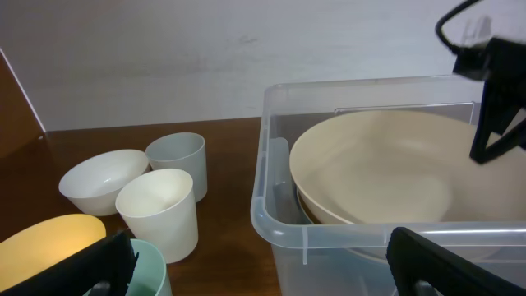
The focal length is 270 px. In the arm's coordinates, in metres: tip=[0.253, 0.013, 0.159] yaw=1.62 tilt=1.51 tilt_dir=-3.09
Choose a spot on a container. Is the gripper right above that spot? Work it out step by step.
Container: at (322, 270)
Spot straight below the gripper: below the picture
Offset right in the picture ≈ 0.029 m
Offset up in the picture ≈ 0.028 m
Picture right, in the arm's axes = (cos(yaw), sin(yaw)) = (cos(1.62), sin(1.62)) = (-0.049, 0.999)
Picture up, in the arm's axes = (-sin(yaw), cos(yaw)) = (-0.999, -0.049)
Move = offset right × picture right + offset up × picture up = 0.029 × (-0.049, 0.999) + 0.028 × (-0.999, -0.049) = (-0.029, 0.028) m
New position = tip + move = (0.253, 0.013) + (-0.029, 0.028) = (0.224, 0.041) m
Distance to move = √((-0.029)² + 0.028²) = 0.040 m
Lined up (within 0.02 m)? 0.040 ≥ 0.02, so no
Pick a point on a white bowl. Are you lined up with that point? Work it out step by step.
White bowl: at (94, 181)
Spot straight below the gripper: below the picture
Offset right in the picture ≈ -0.273 m
Offset up in the picture ≈ 0.263 m
Picture right, in the arm's axes = (cos(yaw), sin(yaw)) = (cos(1.62), sin(1.62)) = (-0.049, 0.999)
Picture up, in the arm's axes = (-sin(yaw), cos(yaw)) = (-0.999, -0.049)
Move = offset right × picture right + offset up × picture up = -0.273 × (-0.049, 0.999) + 0.263 × (-0.999, -0.049) = (-0.249, -0.286) m
New position = tip + move = (0.253, 0.013) + (-0.249, -0.286) = (0.004, -0.273) m
Distance to move = √((-0.249)² + (-0.286)²) = 0.379 m
Lined up (within 0.02 m)? 0.379 ≥ 0.02, so no
